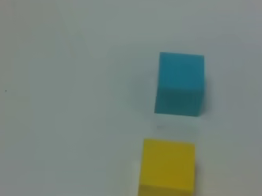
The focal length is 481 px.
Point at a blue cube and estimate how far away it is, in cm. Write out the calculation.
Pixel: (179, 84)
Edge pixels: (179, 115), (184, 54)
Span in pixels = sqrt((184 - 179)^2 + (115 - 54)^2) = 61 px
Real span ≈ 5.4 cm
Distance = focal length * real span / span in pixels = 481 * 5.4 / 61 = 42.6 cm
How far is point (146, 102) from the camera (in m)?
0.44
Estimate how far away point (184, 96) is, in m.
0.41
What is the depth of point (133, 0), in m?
0.53
